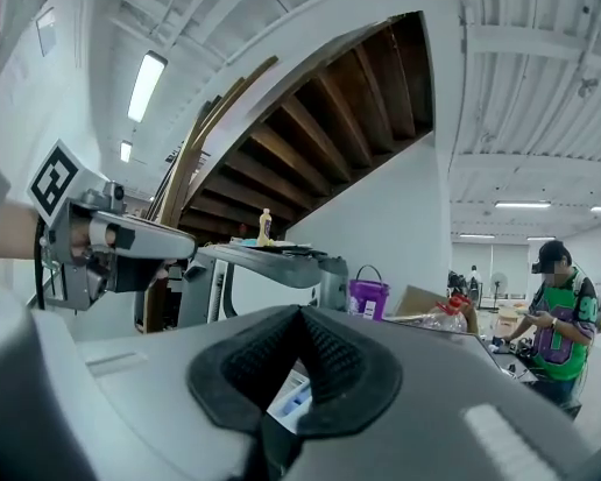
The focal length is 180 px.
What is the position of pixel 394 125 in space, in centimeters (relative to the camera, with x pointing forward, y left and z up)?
(136.0, -91.5, 109.6)

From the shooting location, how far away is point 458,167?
187.1cm

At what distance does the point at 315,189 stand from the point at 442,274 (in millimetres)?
1505

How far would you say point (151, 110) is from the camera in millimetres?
1588

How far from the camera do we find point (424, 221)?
1455 mm

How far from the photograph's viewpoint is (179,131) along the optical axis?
1976 mm

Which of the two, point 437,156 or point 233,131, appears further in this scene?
point 437,156

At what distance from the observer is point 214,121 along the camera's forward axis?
1160 millimetres

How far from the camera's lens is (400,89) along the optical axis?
0.939m

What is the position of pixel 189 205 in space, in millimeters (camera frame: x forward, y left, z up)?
(1320, 940, 277)

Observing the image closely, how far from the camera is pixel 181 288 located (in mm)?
1564

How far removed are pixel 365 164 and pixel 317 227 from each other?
876mm

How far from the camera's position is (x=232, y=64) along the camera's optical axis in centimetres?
91.0

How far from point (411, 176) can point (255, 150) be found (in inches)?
59.54

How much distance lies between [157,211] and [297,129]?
187.5 centimetres

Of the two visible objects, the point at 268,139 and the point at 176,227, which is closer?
the point at 268,139

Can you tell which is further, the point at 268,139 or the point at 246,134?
the point at 268,139

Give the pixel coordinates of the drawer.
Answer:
(289, 396)
